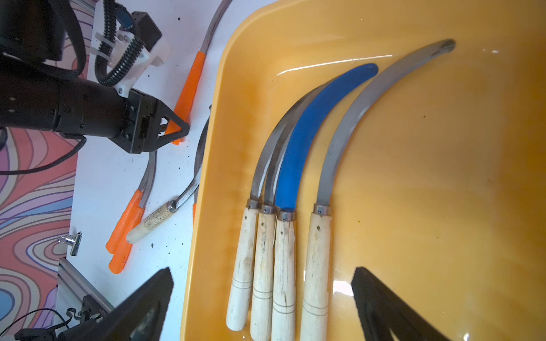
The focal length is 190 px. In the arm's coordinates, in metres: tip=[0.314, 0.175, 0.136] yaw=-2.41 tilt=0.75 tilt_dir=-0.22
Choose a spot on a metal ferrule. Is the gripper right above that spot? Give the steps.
Metal ferrule: pixel (323, 210)
Where the gripper would land: (315, 240)
Error right in the picture ≈ 0.006 m
Error up in the picture ≈ 0.027 m
Picture right, in the arm's axes = (cos(yaw), sin(yaw)) = (cos(-2.41), sin(-2.41)) = (-0.744, -0.668)
Picture up, in the arm's axes = (-sin(yaw), cos(yaw)) = (0.668, -0.744)
Move = error right * picture right + error up * picture up = 0.006 * (-0.744, -0.668) + 0.027 * (0.668, -0.744) = (0.014, -0.024) m
Goal = tip + move = (0.314, 0.175) + (0.014, -0.024) = (0.328, 0.151) m
Length of the move = sqrt(0.014^2 + (-0.024)^2) = 0.028 m
Lined up (within 0.02 m)? 0.028 >= 0.02, so no
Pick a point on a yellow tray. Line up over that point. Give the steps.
Yellow tray: pixel (438, 198)
Where the gripper would land: (315, 240)
Error right in the picture ≈ 0.097 m
Error up in the picture ≈ 0.038 m
Picture right, in the arm's axes = (cos(yaw), sin(yaw)) = (cos(-2.41), sin(-2.41)) = (-0.744, -0.668)
Picture up, in the arm's axes = (-sin(yaw), cos(yaw)) = (0.668, -0.744)
Move = error right * picture right + error up * picture up = 0.097 * (-0.744, -0.668) + 0.038 * (0.668, -0.744) = (-0.047, -0.093) m
Goal = tip + move = (0.314, 0.175) + (-0.047, -0.093) = (0.267, 0.082) m
Length of the move = sqrt((-0.047)^2 + (-0.093)^2) = 0.104 m
Lined up before moving (within 0.02 m)? 0.104 >= 0.02, so no
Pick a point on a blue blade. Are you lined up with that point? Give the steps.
Blue blade: pixel (347, 82)
Where the gripper would land: (315, 240)
Error right in the picture ≈ 0.034 m
Error up in the picture ≈ 0.146 m
Picture right, in the arm's axes = (cos(yaw), sin(yaw)) = (cos(-2.41), sin(-2.41)) = (-0.744, -0.668)
Picture up, in the arm's axes = (-sin(yaw), cos(yaw)) = (0.668, -0.744)
Move = error right * picture right + error up * picture up = 0.034 * (-0.744, -0.668) + 0.146 * (0.668, -0.744) = (0.072, -0.131) m
Goal = tip + move = (0.314, 0.175) + (0.072, -0.131) = (0.386, 0.044) m
Length of the move = sqrt(0.072^2 + (-0.131)^2) = 0.149 m
Lined up (within 0.02 m)? 0.149 >= 0.02, so no
